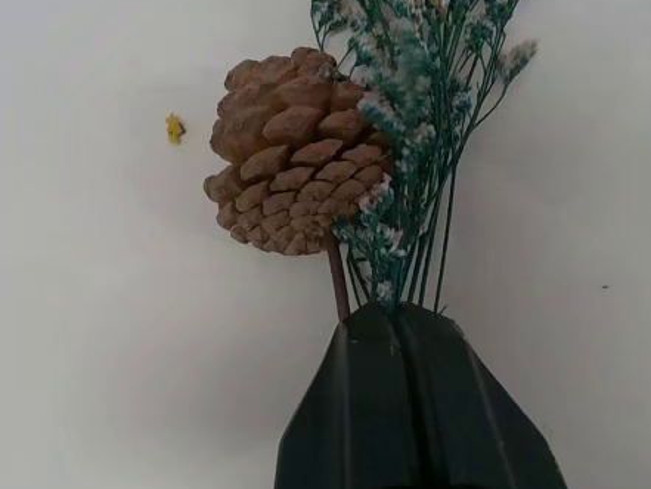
| sensor-to-brown pine cone at (288, 151) distance | 109 mm |
| depth of pixel (437, 467) | 61 mm |
| farther of pixel (375, 183) and pixel (508, 401) | pixel (375, 183) |
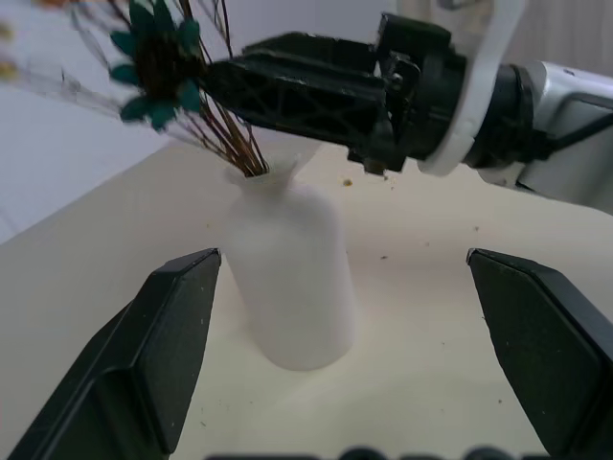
| sensor-to-pixel (245, 302) distance | 249 mm |
| depth of the narrow-necked bottle vase at (286, 279) | 226 mm |
| farther of pixel (174, 391) and pixel (598, 84) | pixel (598, 84) |
